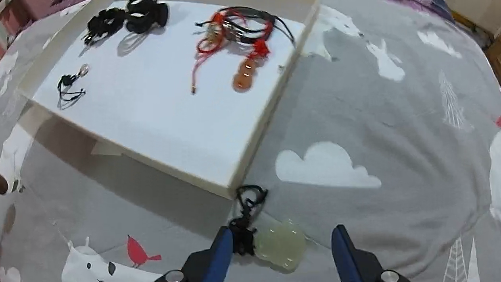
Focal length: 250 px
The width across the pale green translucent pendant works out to 3 centimetres.
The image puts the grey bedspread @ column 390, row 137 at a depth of 20 centimetres.
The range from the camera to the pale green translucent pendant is 16 centimetres.
